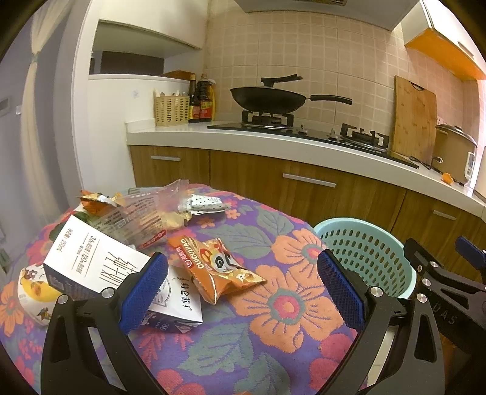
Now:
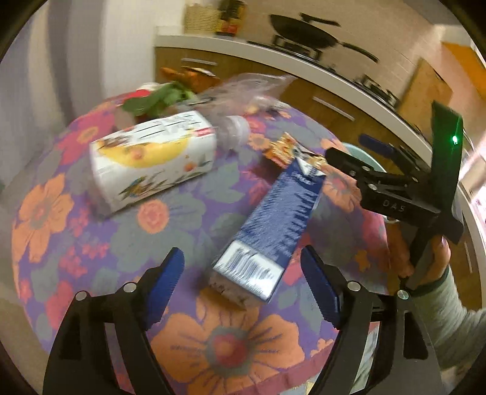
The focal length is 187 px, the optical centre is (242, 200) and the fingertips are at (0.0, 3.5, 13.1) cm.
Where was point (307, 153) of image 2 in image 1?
[233, 265]
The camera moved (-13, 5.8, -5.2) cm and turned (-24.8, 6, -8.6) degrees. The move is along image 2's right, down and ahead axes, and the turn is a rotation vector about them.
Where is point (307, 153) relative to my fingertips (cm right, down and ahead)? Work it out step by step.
Match in image 1: (233, 265)
Lens distortion: small
Without the rotation = (233, 265) rotated by (24.8, -6, 8.6) degrees = (211, 179)
Disparity in x = 211 - 307 = -96 px
Pixels from centre = 211 - 242 = -31 px
Depth = (focal length * move right - pixels from centre * move ahead) / disparity = (187 * (-13) - (-31) * (-5.2)) / (-96) = (-2431 - 161.2) / (-96) = -2592.2 / (-96) = 27.0 cm
Right of the camera ~ 9.9 cm
Down from the camera ~ -7.3 cm
Offset = (right, down, depth) - fingertips = (9.9, -7.3, 27.0) - (0.0, 3.5, 13.1) = (9.9, -10.8, 13.9) cm
Between the fingers? no
